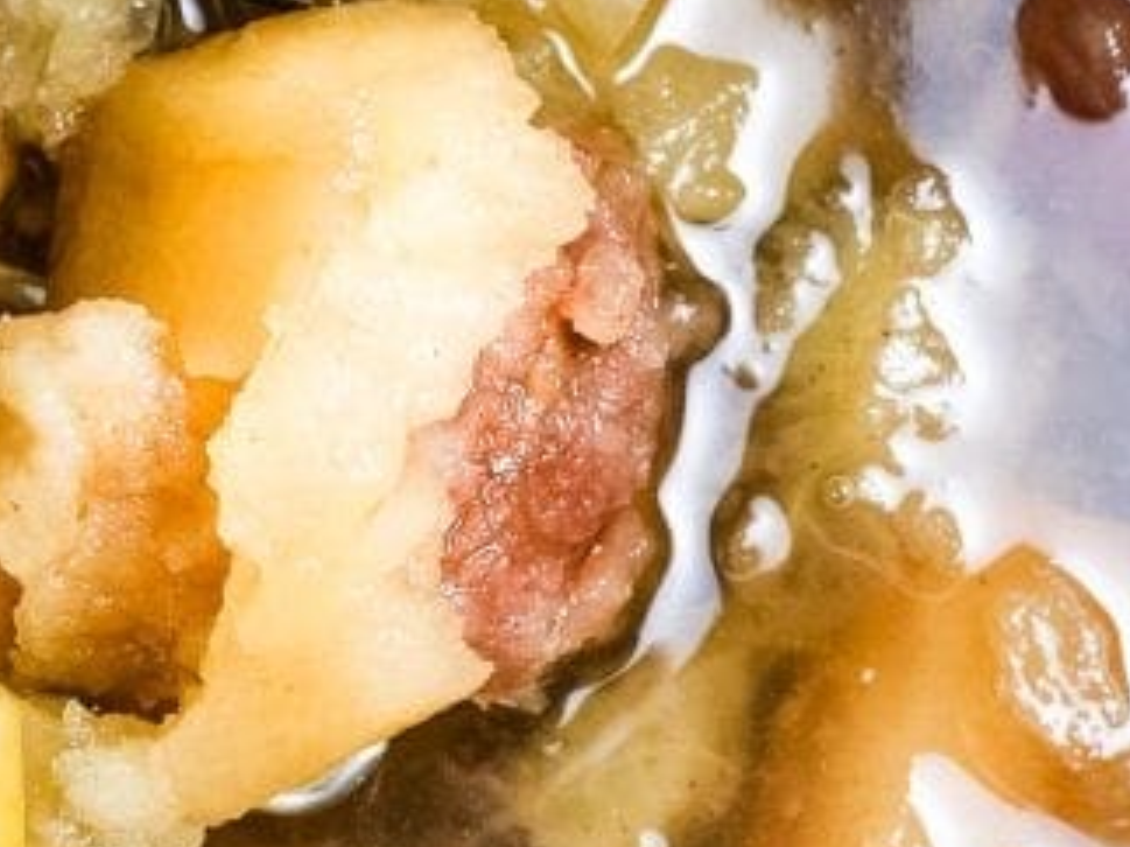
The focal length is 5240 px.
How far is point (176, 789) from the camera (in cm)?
33.9
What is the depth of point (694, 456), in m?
0.355
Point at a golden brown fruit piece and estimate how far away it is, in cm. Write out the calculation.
Location: (358, 355)
Edge pixels: (358, 5), (358, 750)
Apparent size = 750 − 5 = 745 px
Physical size ≈ 4.7 cm
Distance = focal length × physical size ÷ apparent size = 5240 × 4.7 ÷ 745 = 33.1 cm
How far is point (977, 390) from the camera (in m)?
0.355
